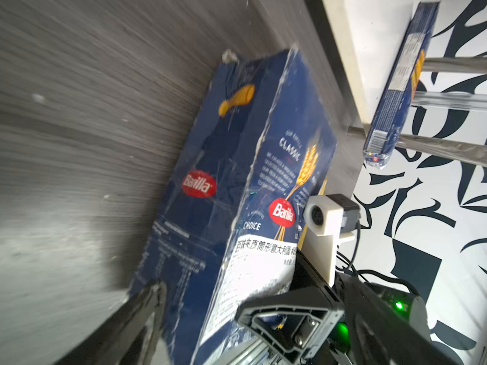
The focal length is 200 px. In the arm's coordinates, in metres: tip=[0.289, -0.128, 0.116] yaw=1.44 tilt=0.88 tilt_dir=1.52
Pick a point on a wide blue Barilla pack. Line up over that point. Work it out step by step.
Wide blue Barilla pack: at (237, 189)
Going straight down, the gripper lands at: (157, 218)
Error right in the image ≈ 0.031 m
Error up in the image ≈ 0.026 m
Image right, in the arm's axes = (cos(yaw), sin(yaw)) = (cos(1.44), sin(1.44)) = (0.130, 0.991)
Image up, in the arm's axes = (-sin(yaw), cos(yaw)) = (-0.991, 0.130)
Move = error right · image right + error up · image up = 0.031 · (0.130, 0.991) + 0.026 · (-0.991, 0.130) = (-0.022, 0.034) m
Goal = tip + move = (0.289, -0.128) + (-0.022, 0.034) = (0.267, -0.094) m
Length of the move = √((-0.022)² + 0.034²) = 0.040 m
Lined up before the move (within 0.02 m)? 0.040 ≥ 0.02, so no
